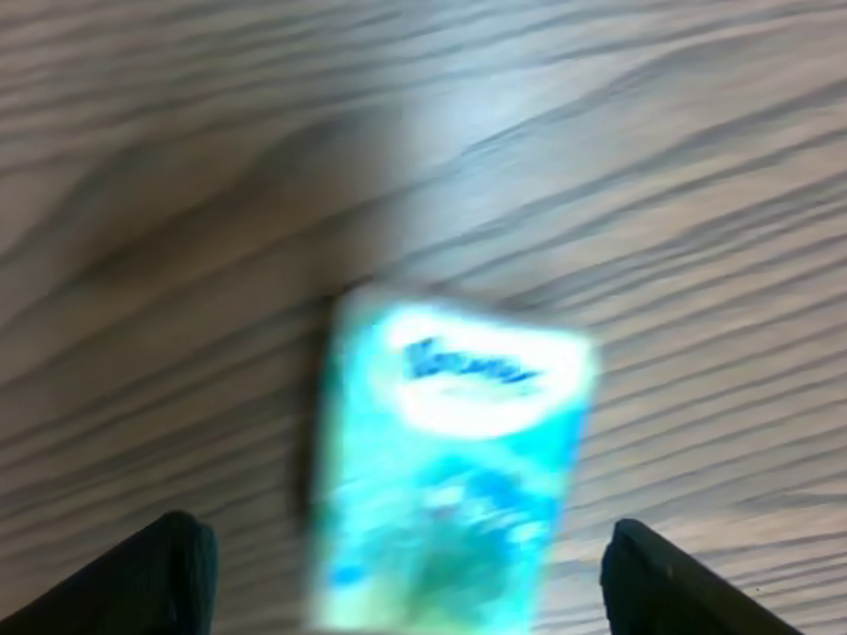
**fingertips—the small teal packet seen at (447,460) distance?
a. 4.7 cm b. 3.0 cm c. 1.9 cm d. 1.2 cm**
b

